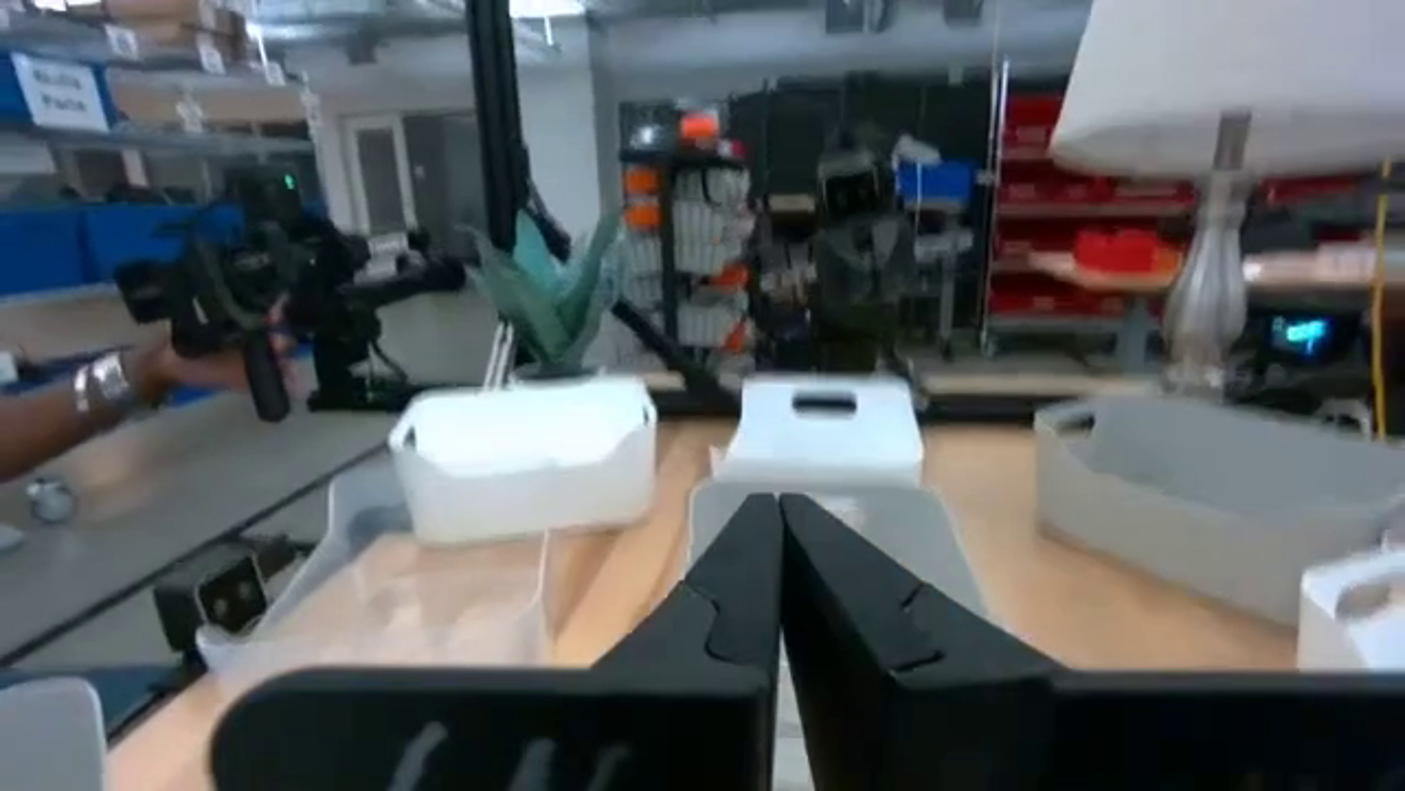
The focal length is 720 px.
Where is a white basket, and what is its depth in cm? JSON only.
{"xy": [554, 420], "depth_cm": 60.5}
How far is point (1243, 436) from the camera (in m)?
0.490
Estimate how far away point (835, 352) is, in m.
0.720
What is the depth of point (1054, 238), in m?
3.572
